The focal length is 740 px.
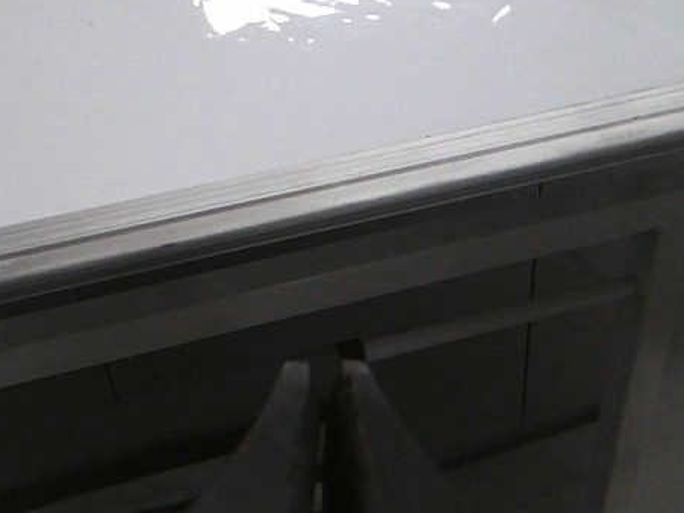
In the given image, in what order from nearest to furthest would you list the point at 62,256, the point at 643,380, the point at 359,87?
the point at 62,256 → the point at 359,87 → the point at 643,380

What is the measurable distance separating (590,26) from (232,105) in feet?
0.423

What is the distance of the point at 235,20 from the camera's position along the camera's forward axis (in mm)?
246

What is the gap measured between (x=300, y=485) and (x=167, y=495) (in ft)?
1.005

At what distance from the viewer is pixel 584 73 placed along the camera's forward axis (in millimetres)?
259

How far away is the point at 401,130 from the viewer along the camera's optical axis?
249 millimetres

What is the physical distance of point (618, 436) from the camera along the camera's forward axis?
0.448 m

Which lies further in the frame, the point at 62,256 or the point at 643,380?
the point at 643,380

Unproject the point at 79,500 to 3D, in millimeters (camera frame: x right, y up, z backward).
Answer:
(-120, -110, -348)

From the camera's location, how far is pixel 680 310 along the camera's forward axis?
0.392 metres

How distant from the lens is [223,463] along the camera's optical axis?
361 millimetres

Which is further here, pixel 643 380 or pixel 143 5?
pixel 643 380

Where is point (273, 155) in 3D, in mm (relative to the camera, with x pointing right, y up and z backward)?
(-23, 33, -243)

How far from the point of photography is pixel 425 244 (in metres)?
0.274

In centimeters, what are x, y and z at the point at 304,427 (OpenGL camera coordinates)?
(-0.5, -2.1, -9.2)

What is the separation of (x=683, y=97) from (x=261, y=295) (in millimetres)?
163

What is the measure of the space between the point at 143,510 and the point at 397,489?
316 mm

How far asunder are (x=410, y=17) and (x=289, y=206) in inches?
3.14

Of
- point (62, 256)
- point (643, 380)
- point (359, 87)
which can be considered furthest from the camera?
point (643, 380)

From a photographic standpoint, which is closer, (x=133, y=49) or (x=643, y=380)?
(x=133, y=49)

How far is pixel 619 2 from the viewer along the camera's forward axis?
0.865ft

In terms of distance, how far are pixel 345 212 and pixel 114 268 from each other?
0.074 m

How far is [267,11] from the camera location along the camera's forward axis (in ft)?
0.814
